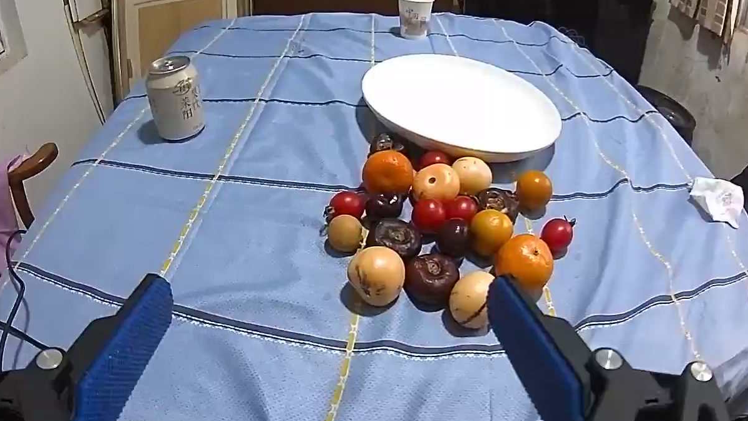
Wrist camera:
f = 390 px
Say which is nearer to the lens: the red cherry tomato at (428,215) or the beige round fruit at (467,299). The beige round fruit.
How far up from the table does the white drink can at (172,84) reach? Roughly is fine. I'd say 92 mm.
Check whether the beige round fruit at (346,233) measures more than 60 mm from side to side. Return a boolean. false
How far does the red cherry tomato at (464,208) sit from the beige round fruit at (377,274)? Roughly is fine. About 110 mm, straight-line.
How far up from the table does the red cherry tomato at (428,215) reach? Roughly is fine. Its top is 24 mm up.
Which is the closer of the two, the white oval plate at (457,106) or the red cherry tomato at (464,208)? The red cherry tomato, I think.
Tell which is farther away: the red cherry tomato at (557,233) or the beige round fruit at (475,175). That's the beige round fruit.
